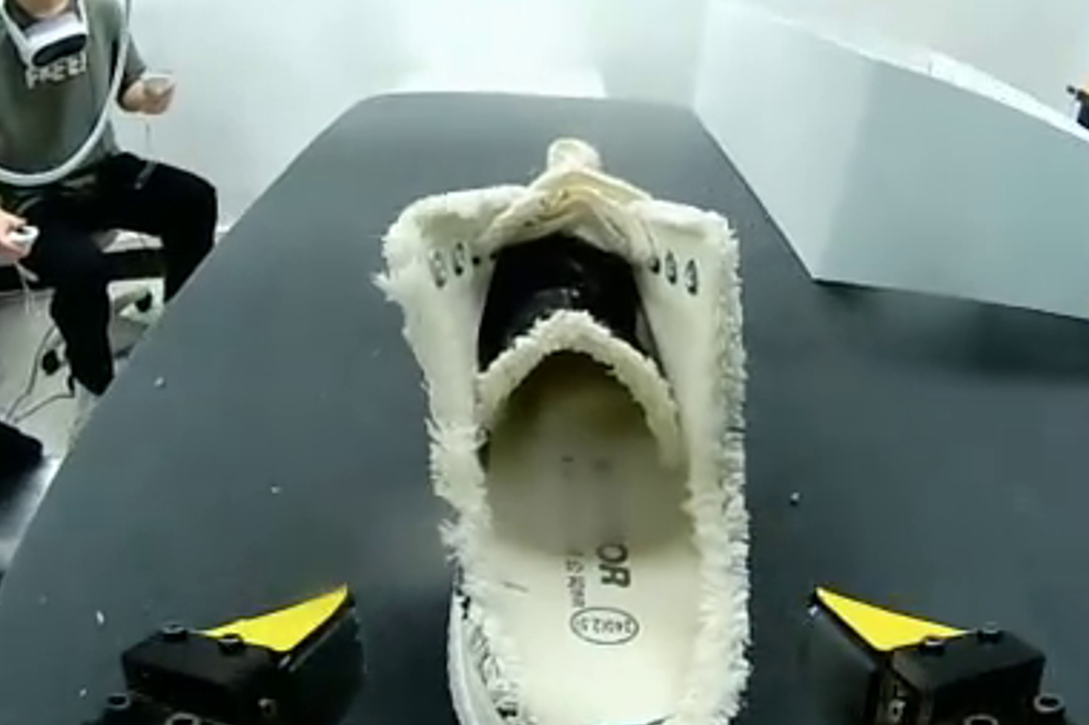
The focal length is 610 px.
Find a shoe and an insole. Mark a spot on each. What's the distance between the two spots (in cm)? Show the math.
Shoe: at (631, 686), depth ≈ 12.8 cm
Insole: at (631, 620), depth ≈ 14.0 cm
Offset in the image plane ≈ 1.2 cm
Depth offset = 14.0 − 12.8 = 1.2 cm
Straight-line distance = √(offset in the image plane² + depth offset²) = √(1.2² + 1.2²) = 1.7 cm
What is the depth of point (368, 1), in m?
1.204
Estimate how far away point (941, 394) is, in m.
0.275
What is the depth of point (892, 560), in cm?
19.8
